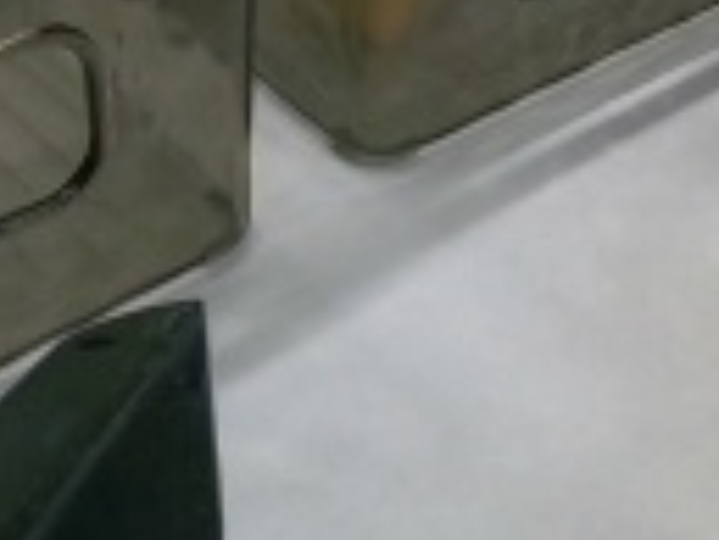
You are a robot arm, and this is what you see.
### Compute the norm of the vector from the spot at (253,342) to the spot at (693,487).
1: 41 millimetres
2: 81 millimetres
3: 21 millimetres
2

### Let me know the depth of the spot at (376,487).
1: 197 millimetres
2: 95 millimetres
1

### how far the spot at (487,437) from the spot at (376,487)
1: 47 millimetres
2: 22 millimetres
2

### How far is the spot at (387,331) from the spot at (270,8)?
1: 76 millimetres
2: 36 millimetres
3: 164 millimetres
1

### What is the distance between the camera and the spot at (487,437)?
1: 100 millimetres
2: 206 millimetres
2

